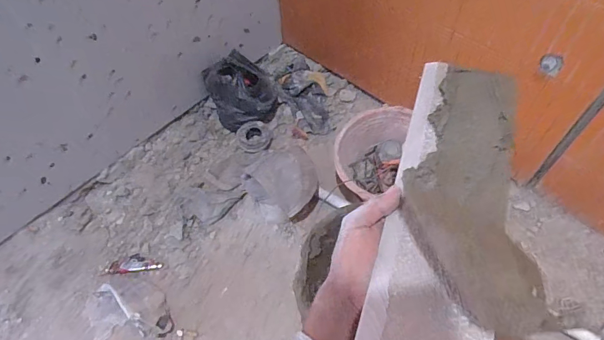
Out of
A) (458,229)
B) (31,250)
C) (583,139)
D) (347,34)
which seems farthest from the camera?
(347,34)

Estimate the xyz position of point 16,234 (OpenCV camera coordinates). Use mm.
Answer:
(-644, 145, 900)

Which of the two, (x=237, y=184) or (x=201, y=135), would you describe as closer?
(x=237, y=184)

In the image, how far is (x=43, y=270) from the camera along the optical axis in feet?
2.91

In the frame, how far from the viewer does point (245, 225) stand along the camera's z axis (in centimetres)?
95.1

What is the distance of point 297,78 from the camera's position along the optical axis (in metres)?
1.16

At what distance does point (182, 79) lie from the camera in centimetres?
105.6

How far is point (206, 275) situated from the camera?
897 millimetres

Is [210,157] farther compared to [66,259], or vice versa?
[210,157]

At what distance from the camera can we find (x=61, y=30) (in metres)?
0.76

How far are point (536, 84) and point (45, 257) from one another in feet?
3.58

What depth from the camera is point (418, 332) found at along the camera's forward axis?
0.34 meters

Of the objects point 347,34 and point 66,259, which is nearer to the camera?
point 66,259

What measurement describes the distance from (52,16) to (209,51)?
1.264 feet

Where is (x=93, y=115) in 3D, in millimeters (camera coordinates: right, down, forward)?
(-484, -126, 927)

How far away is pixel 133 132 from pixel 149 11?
1.042 feet

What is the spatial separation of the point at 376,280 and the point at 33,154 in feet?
2.69

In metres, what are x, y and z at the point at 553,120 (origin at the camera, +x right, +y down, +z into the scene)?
(0.495, -0.098, 0.785)

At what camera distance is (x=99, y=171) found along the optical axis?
3.292ft

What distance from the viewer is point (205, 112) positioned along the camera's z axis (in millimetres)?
1154

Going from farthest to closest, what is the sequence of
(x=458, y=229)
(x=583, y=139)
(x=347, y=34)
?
(x=347, y=34), (x=583, y=139), (x=458, y=229)

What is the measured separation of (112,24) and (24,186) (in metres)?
0.41

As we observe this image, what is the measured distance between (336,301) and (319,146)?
29.60 inches
